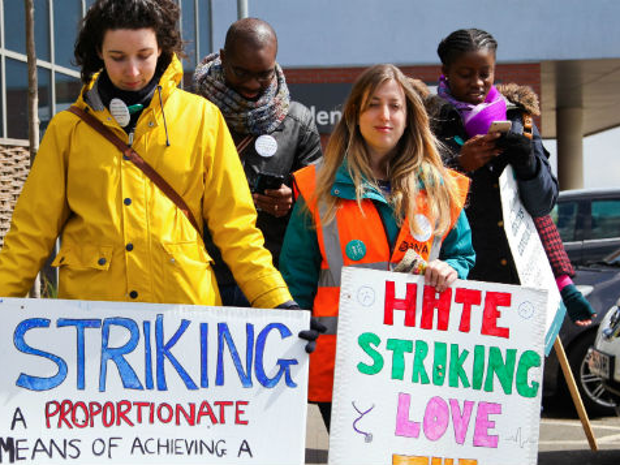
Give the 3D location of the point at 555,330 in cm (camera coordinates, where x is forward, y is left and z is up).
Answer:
(438, -109, -43)

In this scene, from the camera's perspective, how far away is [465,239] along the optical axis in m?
3.64

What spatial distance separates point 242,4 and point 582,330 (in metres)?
5.28

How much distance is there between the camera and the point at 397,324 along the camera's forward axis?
10.9 feet

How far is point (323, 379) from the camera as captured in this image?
349 cm

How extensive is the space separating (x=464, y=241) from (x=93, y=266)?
1.38 m

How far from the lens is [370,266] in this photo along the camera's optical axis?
3486 millimetres

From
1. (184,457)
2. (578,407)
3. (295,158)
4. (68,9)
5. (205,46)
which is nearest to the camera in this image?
(184,457)

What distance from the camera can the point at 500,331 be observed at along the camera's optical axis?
3397mm

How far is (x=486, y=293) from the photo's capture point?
3.40m

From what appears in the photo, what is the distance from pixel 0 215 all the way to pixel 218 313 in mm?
6536

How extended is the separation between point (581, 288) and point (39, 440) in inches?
212

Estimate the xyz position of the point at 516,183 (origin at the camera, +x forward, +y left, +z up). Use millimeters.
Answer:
(4194, -881, 211)

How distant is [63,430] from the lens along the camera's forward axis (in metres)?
3.02

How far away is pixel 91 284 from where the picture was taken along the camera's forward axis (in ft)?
10.3

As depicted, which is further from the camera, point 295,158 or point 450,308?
point 295,158

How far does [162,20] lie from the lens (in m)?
3.19

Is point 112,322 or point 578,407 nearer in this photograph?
point 112,322

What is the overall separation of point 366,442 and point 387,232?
76 cm

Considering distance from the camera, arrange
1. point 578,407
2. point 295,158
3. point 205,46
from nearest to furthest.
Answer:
point 295,158, point 578,407, point 205,46

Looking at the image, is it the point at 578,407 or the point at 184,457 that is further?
the point at 578,407

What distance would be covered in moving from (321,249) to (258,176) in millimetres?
467

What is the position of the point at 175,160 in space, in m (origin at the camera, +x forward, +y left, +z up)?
(3.15, 0.44, 0.23)
